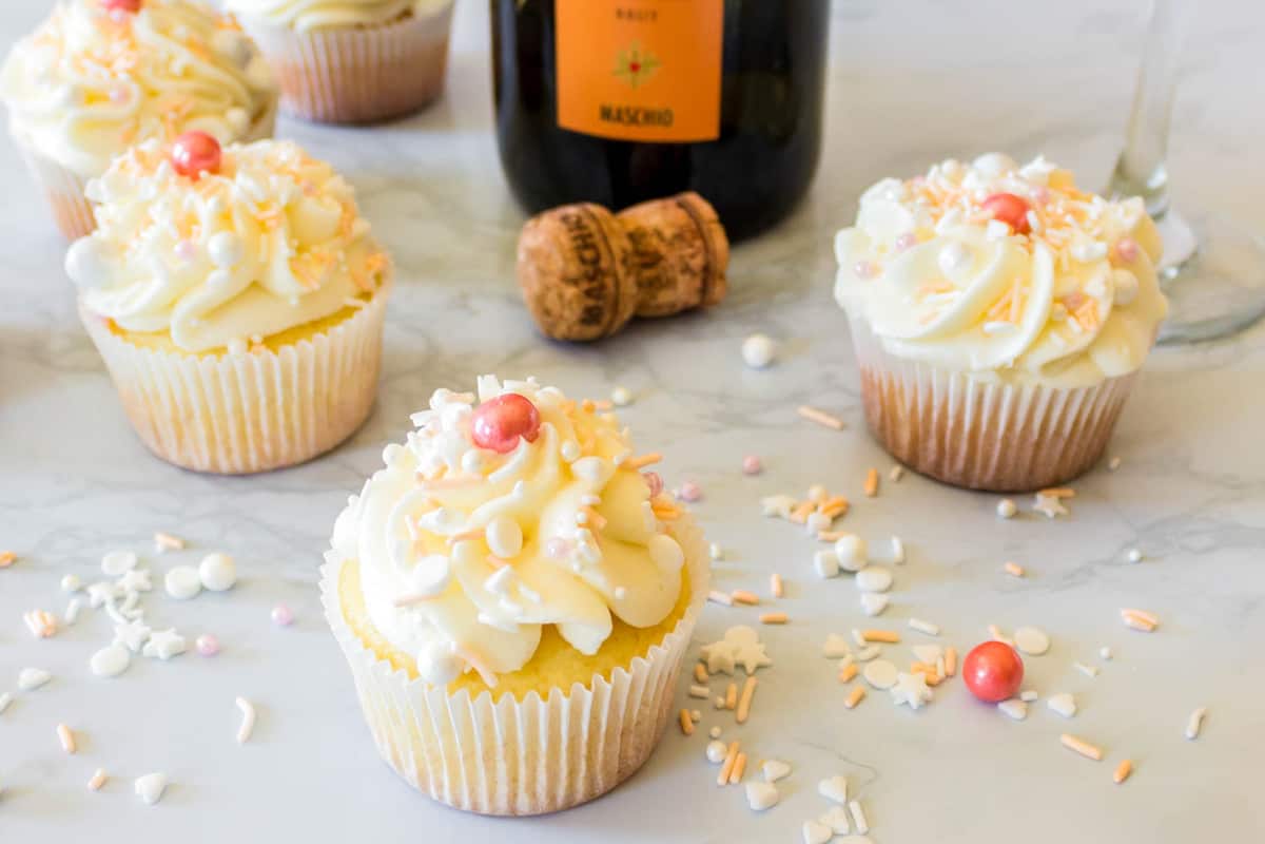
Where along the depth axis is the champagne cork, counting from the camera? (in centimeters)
53.0 cm.
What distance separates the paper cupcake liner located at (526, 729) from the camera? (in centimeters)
40.6 cm.
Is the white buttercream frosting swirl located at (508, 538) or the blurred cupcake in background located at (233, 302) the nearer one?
The white buttercream frosting swirl.
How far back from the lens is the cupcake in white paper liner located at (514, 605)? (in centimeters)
39.6 cm.
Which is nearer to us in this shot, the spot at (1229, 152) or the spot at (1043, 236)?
The spot at (1043, 236).
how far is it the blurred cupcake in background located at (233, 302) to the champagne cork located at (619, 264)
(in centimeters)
9.5 cm.
